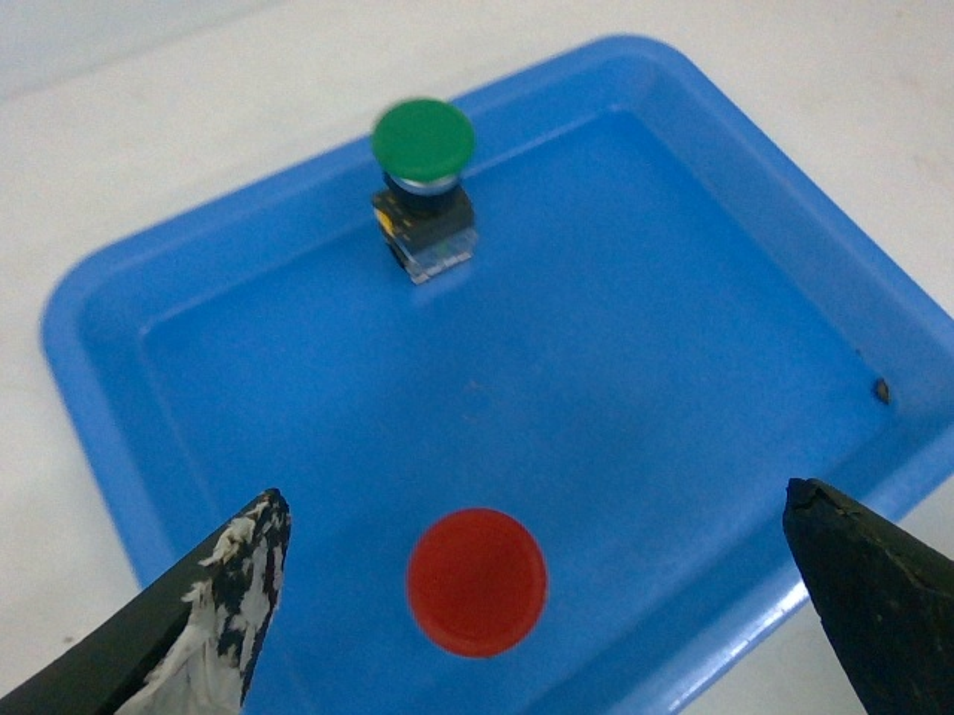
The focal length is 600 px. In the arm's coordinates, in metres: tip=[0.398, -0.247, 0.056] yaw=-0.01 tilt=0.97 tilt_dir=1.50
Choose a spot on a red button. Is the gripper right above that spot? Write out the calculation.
Red button: pixel (477, 583)
Where the gripper would land: (506, 565)
Offset right in the picture ≈ -0.008 m
Offset up in the picture ≈ -0.004 m
Picture right, in the arm's axes = (cos(yaw), sin(yaw)) = (cos(-0.01), sin(-0.01)) = (1.000, -0.010)
Picture up, in the arm's axes = (-sin(yaw), cos(yaw)) = (0.010, 1.000)
Move = offset right · picture right + offset up · picture up = -0.008 · (1.000, -0.010) + (-0.004) · (0.010, 1.000) = (-0.008, -0.004) m
Target = tip + move = (0.398, -0.247) + (-0.008, -0.004) = (0.390, -0.251) m
Distance to move = √((-0.008)² + (-0.004)²) = 0.009 m
Lined up (within 0.02 m)? 0.009 < 0.02, so yes
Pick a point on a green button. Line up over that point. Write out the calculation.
Green button: pixel (425, 145)
Where the gripper would land: (506, 565)
Offset right in the picture ≈ -0.024 m
Offset up in the picture ≈ 0.145 m
Picture right, in the arm's axes = (cos(yaw), sin(yaw)) = (cos(-0.01), sin(-0.01)) = (1.000, -0.010)
Picture up, in the arm's axes = (-sin(yaw), cos(yaw)) = (0.010, 1.000)
Move = offset right · picture right + offset up · picture up = -0.024 · (1.000, -0.010) + 0.145 · (0.010, 1.000) = (-0.023, 0.145) m
Target = tip + move = (0.398, -0.247) + (-0.023, 0.145) = (0.375, -0.102) m
Distance to move = √((-0.023)² + 0.145²) = 0.147 m
Lined up to begin with (within 0.02 m)? 0.147 ≥ 0.02, so no
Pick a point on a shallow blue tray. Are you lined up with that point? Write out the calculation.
Shallow blue tray: pixel (105, 449)
Where the gripper would land: (506, 565)
Offset right in the picture ≈ -0.136 m
Offset up in the picture ≈ 0.047 m
Picture right, in the arm's axes = (cos(yaw), sin(yaw)) = (cos(-0.01), sin(-0.01)) = (1.000, -0.010)
Picture up, in the arm's axes = (-sin(yaw), cos(yaw)) = (0.010, 1.000)
Move = offset right · picture right + offset up · picture up = -0.136 · (1.000, -0.010) + 0.047 · (0.010, 1.000) = (-0.136, 0.048) m
Target = tip + move = (0.398, -0.247) + (-0.136, 0.048) = (0.262, -0.199) m
Distance to move = √((-0.136)² + 0.048²) = 0.144 m
Lined up (within 0.02 m)? 0.144 ≥ 0.02, so no
